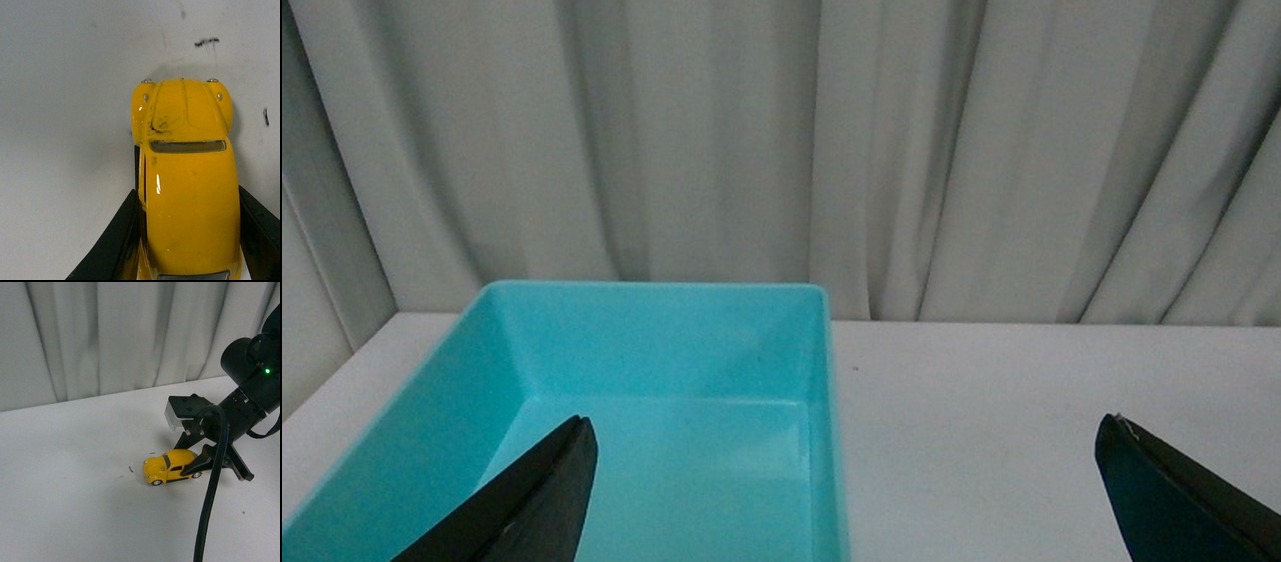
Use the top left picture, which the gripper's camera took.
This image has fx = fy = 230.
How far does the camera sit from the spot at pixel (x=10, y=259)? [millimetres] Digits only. 115
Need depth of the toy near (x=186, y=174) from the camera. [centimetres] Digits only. 8.0
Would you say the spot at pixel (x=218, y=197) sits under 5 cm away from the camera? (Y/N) N
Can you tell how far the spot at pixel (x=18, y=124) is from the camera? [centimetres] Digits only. 12.4
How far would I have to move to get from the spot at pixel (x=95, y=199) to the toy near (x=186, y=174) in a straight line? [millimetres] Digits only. 55
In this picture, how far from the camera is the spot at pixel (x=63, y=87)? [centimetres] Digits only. 12.6
